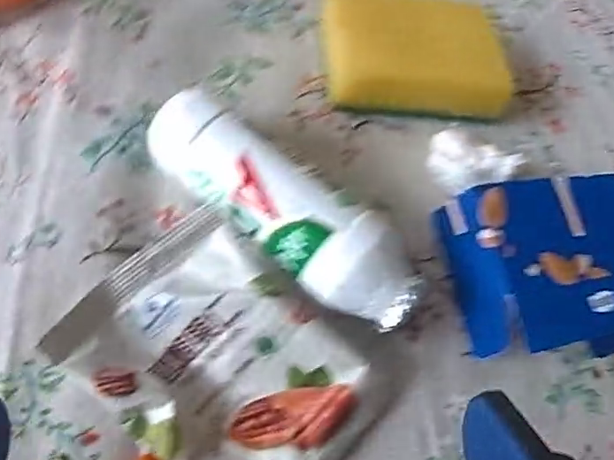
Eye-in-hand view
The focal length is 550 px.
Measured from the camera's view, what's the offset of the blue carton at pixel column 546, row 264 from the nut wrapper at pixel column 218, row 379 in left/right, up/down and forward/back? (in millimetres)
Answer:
right 127, up 39 and forward 4
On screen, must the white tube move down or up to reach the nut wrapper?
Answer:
down
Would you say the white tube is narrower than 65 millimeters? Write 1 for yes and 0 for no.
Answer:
1
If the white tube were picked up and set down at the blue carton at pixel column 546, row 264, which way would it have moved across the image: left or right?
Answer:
right
